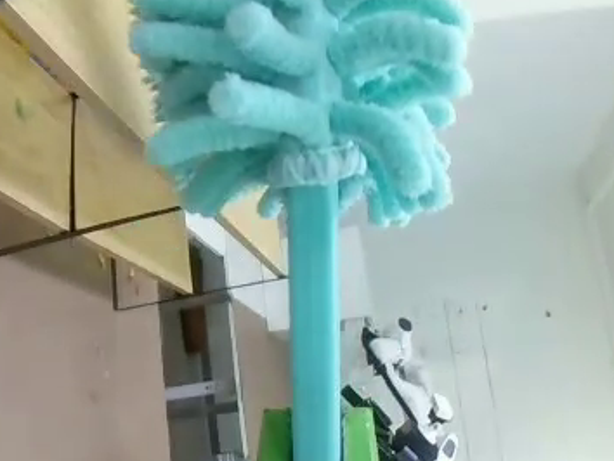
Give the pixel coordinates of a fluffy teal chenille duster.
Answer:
[299,18]

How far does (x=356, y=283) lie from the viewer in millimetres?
2726

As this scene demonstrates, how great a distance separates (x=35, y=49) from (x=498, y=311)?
3516 millimetres

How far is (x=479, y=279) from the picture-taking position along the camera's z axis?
12.094 feet

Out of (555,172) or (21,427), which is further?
(555,172)

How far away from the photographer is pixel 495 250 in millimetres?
3703

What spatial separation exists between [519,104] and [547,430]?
1.879 metres

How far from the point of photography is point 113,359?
1111 millimetres

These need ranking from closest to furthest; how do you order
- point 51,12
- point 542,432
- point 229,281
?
point 51,12, point 229,281, point 542,432

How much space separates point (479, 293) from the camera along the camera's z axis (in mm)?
3666

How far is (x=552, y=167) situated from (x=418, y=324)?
123.7cm

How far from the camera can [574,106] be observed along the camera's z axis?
288.6 centimetres

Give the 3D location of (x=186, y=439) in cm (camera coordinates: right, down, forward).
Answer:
(-68.5, 117.3, 337.4)

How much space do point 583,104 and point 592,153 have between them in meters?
0.563

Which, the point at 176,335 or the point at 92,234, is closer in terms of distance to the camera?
the point at 92,234

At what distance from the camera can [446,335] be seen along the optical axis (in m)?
3.654

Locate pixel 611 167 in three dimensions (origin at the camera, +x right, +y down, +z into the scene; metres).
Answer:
(1.627, -0.364, 3.104)

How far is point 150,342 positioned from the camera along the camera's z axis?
128.2cm
